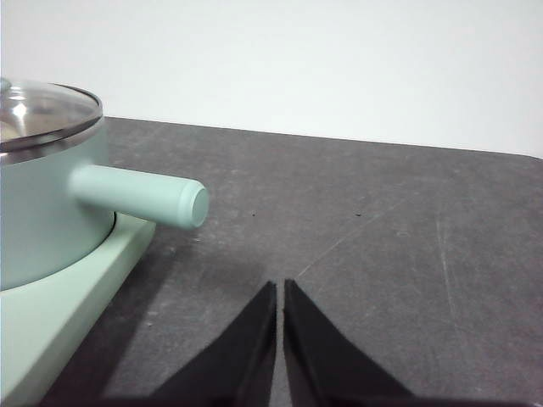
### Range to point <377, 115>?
Estimated at 70.3 centimetres.

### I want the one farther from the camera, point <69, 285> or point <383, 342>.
Point <383, 342> is further.

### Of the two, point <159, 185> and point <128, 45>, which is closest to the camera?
Point <159, 185>.

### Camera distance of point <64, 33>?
Roughly 67.9 centimetres from the viewpoint.

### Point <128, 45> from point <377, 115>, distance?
Around 46.4 centimetres, point to point.

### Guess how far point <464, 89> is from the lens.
I'd say 66.8 centimetres.

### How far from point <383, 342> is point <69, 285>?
I get 22.5 centimetres.

